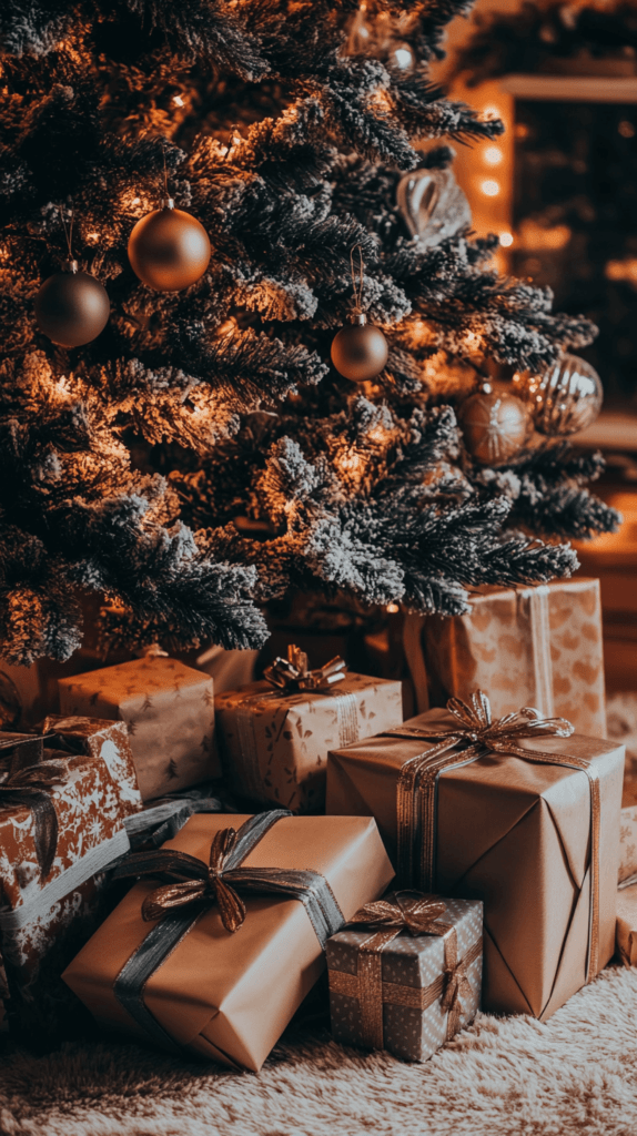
Question: Give me the depth of the polka dot gift box near column 406, row 974.
Answer: 100.8 cm.

Question: hey which is further back, pixel column 424, row 660 or pixel column 378, row 972
Answer: Pixel column 424, row 660.

Question: Depth check: which is nearer the camera, the wrapped gift box near column 221, row 961 or pixel column 342, row 428?
Answer: The wrapped gift box near column 221, row 961.

Question: camera to the large kraft paper gift near column 499, row 838 distance pls
Answer: 109.8 cm.

Question: Pixel column 314, row 30 — depth?
Answer: 123.5 cm.

Question: For the log: distance between pixel column 378, row 972 and the large kraft paper gift near column 499, row 838?
Answer: 16.2 cm.

